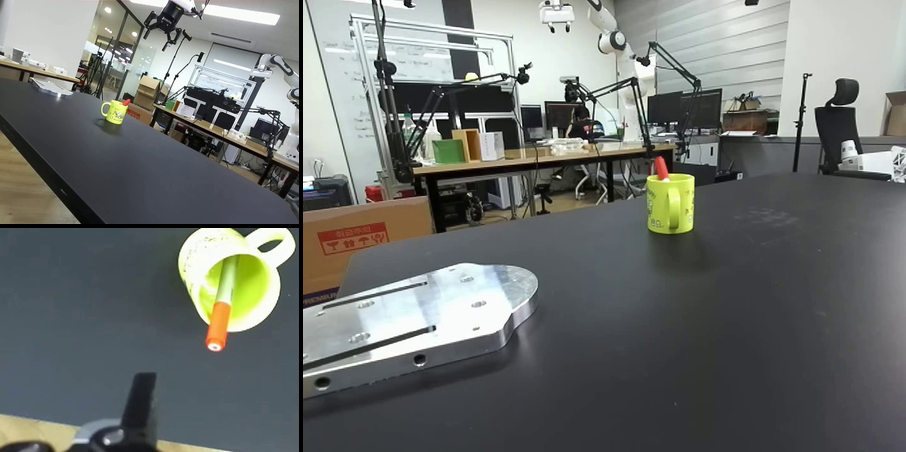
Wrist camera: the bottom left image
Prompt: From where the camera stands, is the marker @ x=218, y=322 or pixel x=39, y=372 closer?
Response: marker @ x=218, y=322

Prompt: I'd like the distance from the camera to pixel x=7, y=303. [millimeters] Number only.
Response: 539

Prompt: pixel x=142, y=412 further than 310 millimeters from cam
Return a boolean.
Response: false

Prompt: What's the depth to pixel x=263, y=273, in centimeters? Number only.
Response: 47.9

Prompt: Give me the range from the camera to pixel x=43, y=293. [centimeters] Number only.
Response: 53.8

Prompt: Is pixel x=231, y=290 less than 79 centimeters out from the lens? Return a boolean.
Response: true

